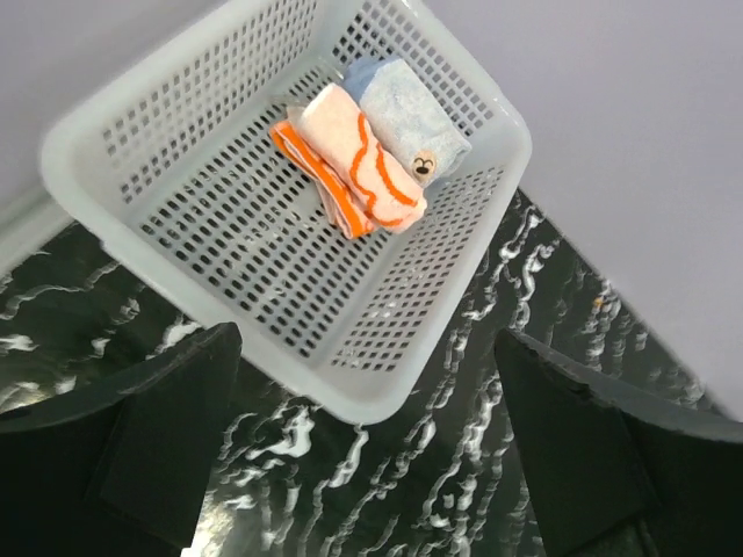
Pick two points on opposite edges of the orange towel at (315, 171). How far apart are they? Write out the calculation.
Real size ≈ 12.4 cm
Edges: (281, 122), (361, 235)
Apparent size = √((361 - 281)² + (235 - 122)²) = 138 px
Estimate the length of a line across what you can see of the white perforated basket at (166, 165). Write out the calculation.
Real size ≈ 26.6 cm
Edges: (159, 49), (467, 281)
Apparent size = √((467 - 159)² + (281 - 49)²) = 386 px
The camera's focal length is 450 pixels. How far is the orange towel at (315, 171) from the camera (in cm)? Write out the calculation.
Distance = focal length · real size / apparent size = 450 · 12.4 / 138 = 40.4 cm
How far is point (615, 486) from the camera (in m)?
0.078
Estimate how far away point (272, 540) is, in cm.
34.1
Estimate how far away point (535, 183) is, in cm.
57.2
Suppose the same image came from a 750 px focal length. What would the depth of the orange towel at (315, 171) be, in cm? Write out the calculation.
Distance = focal length · real size / apparent size = 750 · 12.4 / 138 = 67.4 cm
